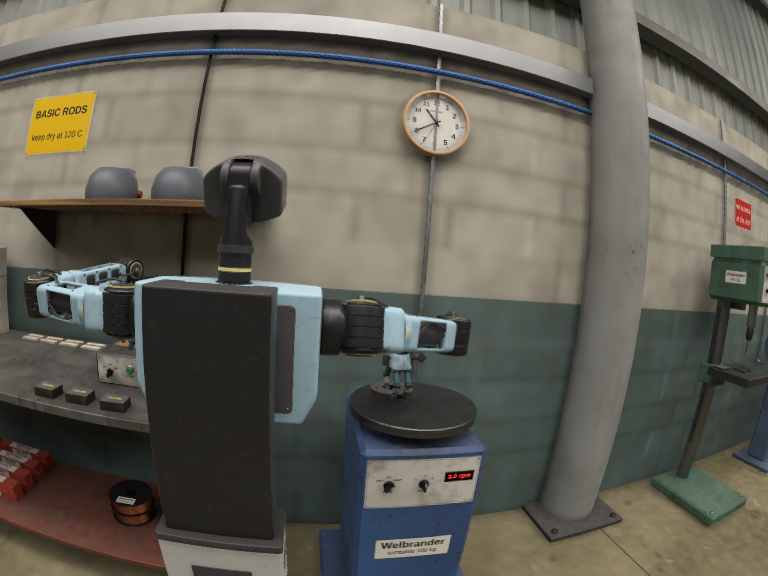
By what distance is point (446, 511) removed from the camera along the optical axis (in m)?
1.137

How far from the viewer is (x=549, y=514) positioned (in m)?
1.805

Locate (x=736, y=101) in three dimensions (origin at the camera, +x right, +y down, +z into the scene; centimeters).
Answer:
(333.4, -176.4, 235.7)

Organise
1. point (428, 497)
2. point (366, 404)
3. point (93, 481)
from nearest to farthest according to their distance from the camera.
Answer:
point (428, 497) < point (366, 404) < point (93, 481)

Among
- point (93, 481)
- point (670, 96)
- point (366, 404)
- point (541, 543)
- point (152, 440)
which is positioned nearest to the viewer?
point (152, 440)

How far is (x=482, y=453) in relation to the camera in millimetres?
1131

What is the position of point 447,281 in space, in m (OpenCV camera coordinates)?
(0.276, -0.028, 1.700)

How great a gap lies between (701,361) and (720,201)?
3.686ft

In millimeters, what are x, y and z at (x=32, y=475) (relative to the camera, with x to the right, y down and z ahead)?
(-1657, 884, 1176)

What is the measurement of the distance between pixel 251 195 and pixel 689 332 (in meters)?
2.656

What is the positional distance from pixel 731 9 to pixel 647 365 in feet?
13.493

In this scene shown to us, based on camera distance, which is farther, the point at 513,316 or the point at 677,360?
the point at 677,360

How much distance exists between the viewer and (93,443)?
1.494 metres

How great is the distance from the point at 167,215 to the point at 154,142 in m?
0.335

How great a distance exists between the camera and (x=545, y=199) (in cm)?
174.1

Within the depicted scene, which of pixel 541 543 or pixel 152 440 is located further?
pixel 541 543

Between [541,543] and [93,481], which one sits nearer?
[93,481]

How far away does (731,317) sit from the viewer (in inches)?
83.28

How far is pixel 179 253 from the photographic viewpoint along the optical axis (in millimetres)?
1496

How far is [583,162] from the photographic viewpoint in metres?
1.759

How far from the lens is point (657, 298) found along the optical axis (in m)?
1.935

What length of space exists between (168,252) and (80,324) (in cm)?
94.5

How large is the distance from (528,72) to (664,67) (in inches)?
67.82
